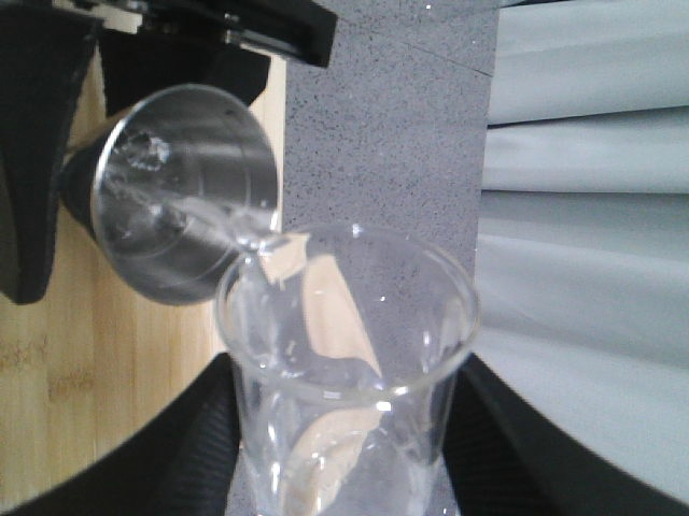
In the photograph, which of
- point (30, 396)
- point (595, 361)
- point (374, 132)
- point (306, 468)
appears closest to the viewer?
point (306, 468)

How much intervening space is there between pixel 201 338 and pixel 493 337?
402 mm

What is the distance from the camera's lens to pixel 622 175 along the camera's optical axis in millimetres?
479

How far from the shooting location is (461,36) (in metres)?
0.495

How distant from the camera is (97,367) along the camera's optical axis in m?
0.247

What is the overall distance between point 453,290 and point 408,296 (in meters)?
0.021

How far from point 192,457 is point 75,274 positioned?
18.6 centimetres

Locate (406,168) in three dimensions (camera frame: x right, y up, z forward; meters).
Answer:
(0.050, 0.068, 0.456)

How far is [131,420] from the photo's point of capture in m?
0.265

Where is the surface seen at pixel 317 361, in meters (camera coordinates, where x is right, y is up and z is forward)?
(-0.008, -0.028, 0.129)

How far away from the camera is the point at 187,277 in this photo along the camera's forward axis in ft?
0.394

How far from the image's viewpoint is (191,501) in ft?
0.251

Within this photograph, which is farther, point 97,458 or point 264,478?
point 97,458

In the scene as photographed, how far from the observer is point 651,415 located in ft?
1.640

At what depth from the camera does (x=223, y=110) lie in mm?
117

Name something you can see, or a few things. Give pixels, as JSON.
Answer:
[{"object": "beaker", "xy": [345, 356]}]

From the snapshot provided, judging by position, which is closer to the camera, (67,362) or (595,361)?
(67,362)

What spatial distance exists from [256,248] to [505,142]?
482mm
